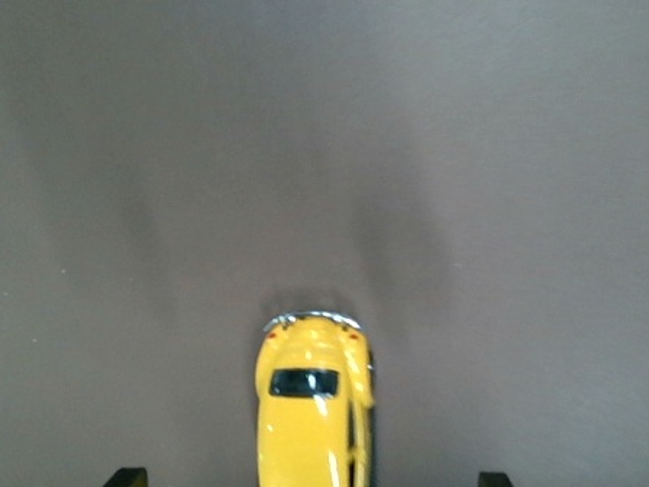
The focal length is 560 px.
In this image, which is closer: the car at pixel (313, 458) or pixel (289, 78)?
car at pixel (313, 458)

